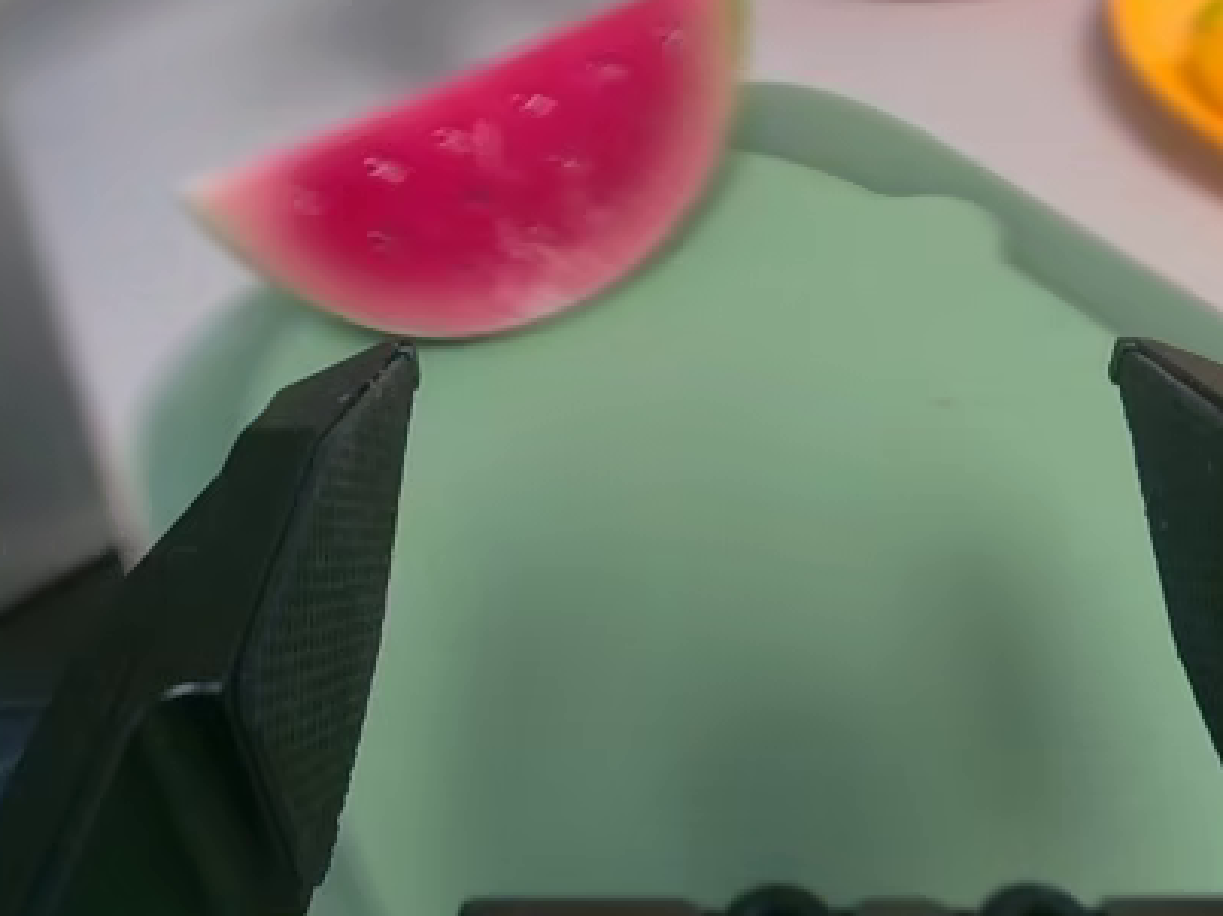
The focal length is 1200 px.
(1) Planning a pinch grasp on the watermelon near (490, 204): how wide is it? I need it in millimeters.
Solution: 61 mm
(2) The watermelon near (490, 204) length? I need it in millimeters.
Solution: 117 mm
(3) Estimate depth: the watermelon near (490, 204). I need it in millimeters.
Solution: 286 mm
